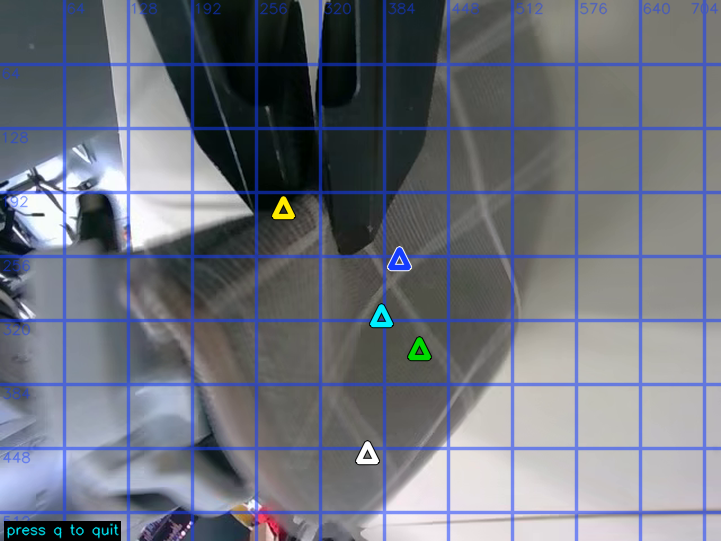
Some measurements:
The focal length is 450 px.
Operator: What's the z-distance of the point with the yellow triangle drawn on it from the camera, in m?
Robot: 0.070 m
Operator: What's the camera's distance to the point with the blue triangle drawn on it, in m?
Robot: 0.113 m
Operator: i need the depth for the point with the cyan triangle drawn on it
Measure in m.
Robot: 0.111 m
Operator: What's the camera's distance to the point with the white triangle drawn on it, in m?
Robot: 0.111 m
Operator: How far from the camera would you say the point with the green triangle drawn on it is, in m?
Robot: 0.121 m
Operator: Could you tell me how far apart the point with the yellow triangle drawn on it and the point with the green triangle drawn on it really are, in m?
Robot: 0.066 m
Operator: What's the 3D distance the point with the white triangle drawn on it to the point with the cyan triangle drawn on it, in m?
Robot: 0.035 m
